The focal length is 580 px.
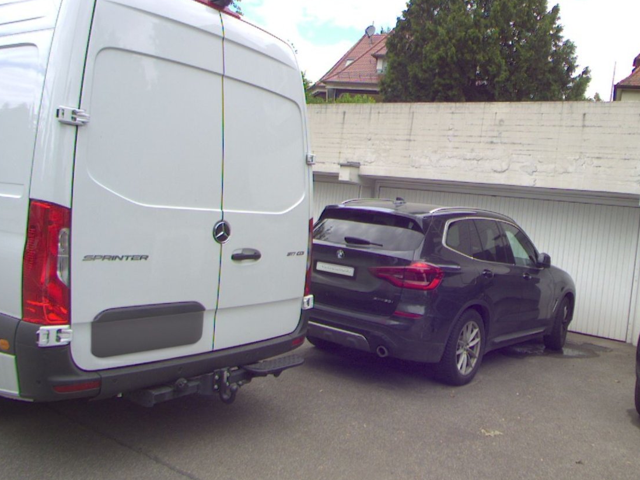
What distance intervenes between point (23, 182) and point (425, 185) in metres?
8.31

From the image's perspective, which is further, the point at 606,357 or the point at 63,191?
the point at 606,357

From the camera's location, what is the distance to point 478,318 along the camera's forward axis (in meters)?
5.31

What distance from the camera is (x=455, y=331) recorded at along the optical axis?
5.00 m

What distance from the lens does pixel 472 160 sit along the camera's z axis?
30.6 feet

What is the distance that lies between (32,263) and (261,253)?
1.28 meters

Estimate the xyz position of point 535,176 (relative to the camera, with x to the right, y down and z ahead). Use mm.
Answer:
(3375, -964, 8618)

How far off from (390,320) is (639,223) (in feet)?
17.8

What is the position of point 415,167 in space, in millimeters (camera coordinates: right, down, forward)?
(1714, -1247, 10094)

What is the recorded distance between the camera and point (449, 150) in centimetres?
963

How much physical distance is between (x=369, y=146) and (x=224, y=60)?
7350 mm

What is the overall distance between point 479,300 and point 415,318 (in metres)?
0.80

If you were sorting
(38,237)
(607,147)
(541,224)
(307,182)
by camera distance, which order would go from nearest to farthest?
(38,237)
(307,182)
(607,147)
(541,224)

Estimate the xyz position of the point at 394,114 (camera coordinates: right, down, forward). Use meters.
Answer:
(1.37, -2.18, 10.37)

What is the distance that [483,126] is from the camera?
9.20 metres

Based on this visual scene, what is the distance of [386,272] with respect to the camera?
4940mm

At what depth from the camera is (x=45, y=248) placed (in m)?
2.95

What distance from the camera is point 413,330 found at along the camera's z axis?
15.6ft

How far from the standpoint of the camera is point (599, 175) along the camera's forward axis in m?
7.98

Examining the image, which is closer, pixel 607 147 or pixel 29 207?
pixel 29 207

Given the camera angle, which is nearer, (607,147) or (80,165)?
(80,165)

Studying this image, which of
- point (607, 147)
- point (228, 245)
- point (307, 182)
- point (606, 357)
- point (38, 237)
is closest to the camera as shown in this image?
point (38, 237)

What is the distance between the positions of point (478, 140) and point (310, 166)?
5.76 m
